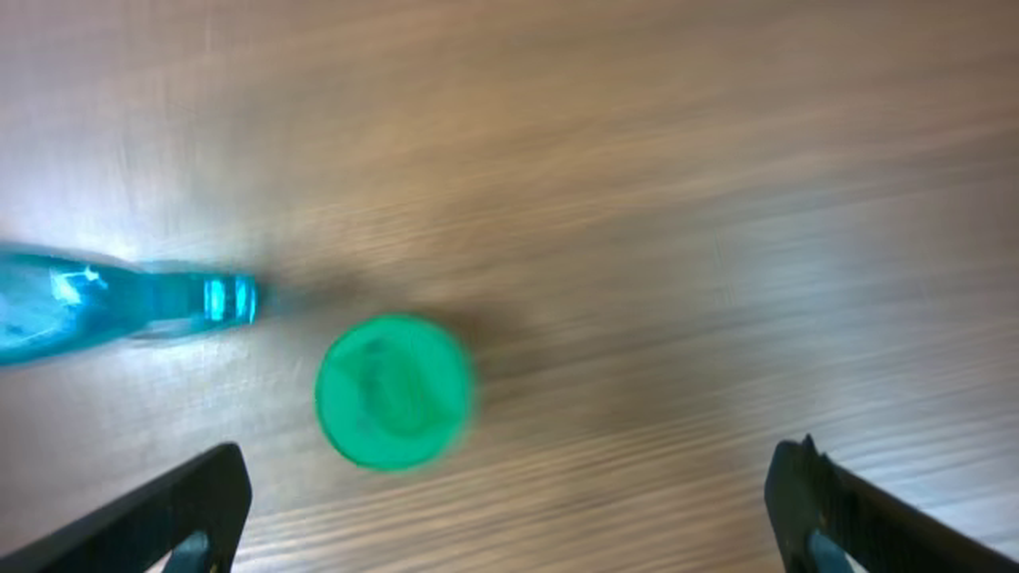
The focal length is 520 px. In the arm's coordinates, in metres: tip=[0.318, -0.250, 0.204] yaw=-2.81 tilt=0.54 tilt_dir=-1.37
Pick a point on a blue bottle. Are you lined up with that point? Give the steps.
Blue bottle: at (75, 303)
Spot straight below the gripper: (479, 373)
Gap right in the image ≈ -0.134 m
Gap up in the image ≈ 0.032 m
Image right, in the arm's axes = (cos(yaw), sin(yaw)) = (cos(-2.81), sin(-2.81)) = (-0.946, -0.326)
Image up, in the arm's axes = (-sin(yaw), cos(yaw)) = (0.326, -0.946)
Move = gap right × image right + gap up × image up = -0.134 × (-0.946, -0.326) + 0.032 × (0.326, -0.946) = (0.137, 0.013) m
New position = tip + move = (0.318, -0.250) + (0.137, 0.013) = (0.455, -0.237) m
Distance to move = √(0.137² + 0.013²) = 0.138 m
Lined up (within 0.02 m)? 0.138 ≥ 0.02, so no
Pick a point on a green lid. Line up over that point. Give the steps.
Green lid: at (394, 389)
Spot straight below the gripper: (479, 373)
Gap right in the image ≈ -0.037 m
Gap up in the image ≈ 0.000 m
Image right, in the arm's axes = (cos(yaw), sin(yaw)) = (cos(-2.81), sin(-2.81)) = (-0.946, -0.326)
Image up, in the arm's axes = (-sin(yaw), cos(yaw)) = (0.326, -0.946)
Move = gap right × image right + gap up × image up = -0.037 × (-0.946, -0.326) + 0.000 × (0.326, -0.946) = (0.035, 0.012) m
New position = tip + move = (0.318, -0.250) + (0.035, 0.012) = (0.353, -0.238) m
Distance to move = √(0.035² + 0.012²) = 0.037 m
Lined up before the move (within 0.02 m)? 0.037 ≥ 0.02, so no
